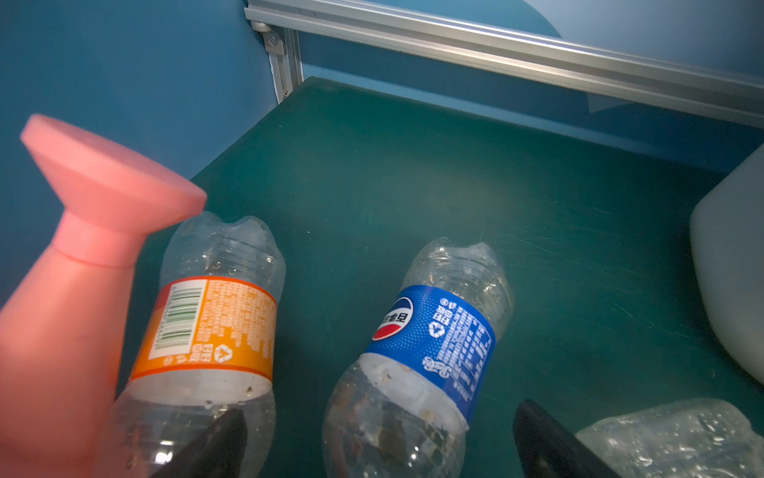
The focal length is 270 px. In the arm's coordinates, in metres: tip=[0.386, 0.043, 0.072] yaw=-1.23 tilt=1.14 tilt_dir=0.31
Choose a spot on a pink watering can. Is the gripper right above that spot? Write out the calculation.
Pink watering can: pixel (62, 310)
Going straight down, the gripper lands at: (372, 418)
Offset right in the picture: about -0.094 m
Offset up in the picture: about 0.020 m
Picture right, in the arm's axes = (cos(yaw), sin(yaw)) = (cos(-1.23), sin(-1.23)) = (0.334, -0.942)
Picture up, in the arm's axes = (-sin(yaw), cos(yaw)) = (0.942, 0.334)
Move = offset right * picture right + offset up * picture up = -0.094 * (0.334, -0.942) + 0.020 * (0.942, 0.334) = (-0.013, 0.095) m
Goal = tip + move = (0.386, 0.043) + (-0.013, 0.095) = (0.373, 0.138) m
Length of the move = sqrt((-0.013)^2 + 0.095^2) = 0.096 m
Lined up (within 0.02 m)? 0.096 >= 0.02, so no
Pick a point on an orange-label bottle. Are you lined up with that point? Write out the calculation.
Orange-label bottle: pixel (207, 323)
Going straight down, the gripper lands at: (372, 418)
Offset right in the picture: about -0.070 m
Offset up in the picture: about 0.032 m
Picture right, in the arm's axes = (cos(yaw), sin(yaw)) = (cos(-1.23), sin(-1.23)) = (0.334, -0.942)
Picture up, in the arm's axes = (-sin(yaw), cos(yaw)) = (0.942, 0.334)
Move = offset right * picture right + offset up * picture up = -0.070 * (0.334, -0.942) + 0.032 * (0.942, 0.334) = (0.007, 0.077) m
Goal = tip + move = (0.386, 0.043) + (0.007, 0.077) = (0.393, 0.120) m
Length of the move = sqrt(0.007^2 + 0.077^2) = 0.077 m
Lined up (within 0.02 m)? 0.077 >= 0.02, so no
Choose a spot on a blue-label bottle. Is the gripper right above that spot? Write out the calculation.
Blue-label bottle: pixel (430, 331)
Going straight down, the gripper lands at: (372, 418)
Offset right in the picture: about 0.025 m
Offset up in the picture: about 0.031 m
Picture right, in the arm's axes = (cos(yaw), sin(yaw)) = (cos(-1.23), sin(-1.23)) = (0.334, -0.942)
Picture up, in the arm's axes = (-sin(yaw), cos(yaw)) = (0.942, 0.334)
Move = offset right * picture right + offset up * picture up = 0.025 * (0.334, -0.942) + 0.031 * (0.942, 0.334) = (0.038, -0.013) m
Goal = tip + move = (0.386, 0.043) + (0.038, -0.013) = (0.424, 0.030) m
Length of the move = sqrt(0.038^2 + (-0.013)^2) = 0.040 m
Lined up (within 0.02 m)? 0.040 >= 0.02, so no
